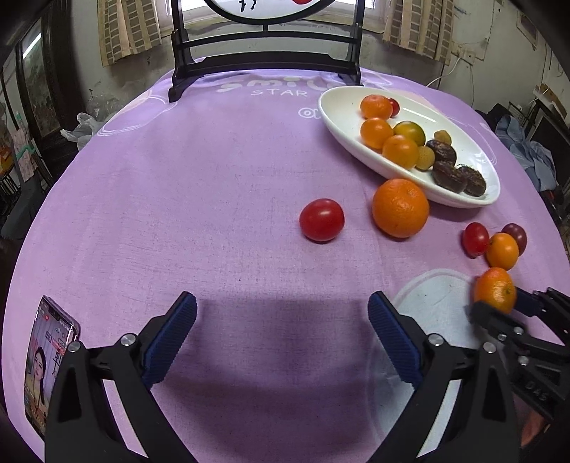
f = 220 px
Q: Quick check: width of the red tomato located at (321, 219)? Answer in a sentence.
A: My estimate is 3.0cm.
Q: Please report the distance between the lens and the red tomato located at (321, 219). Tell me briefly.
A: 13.8cm.
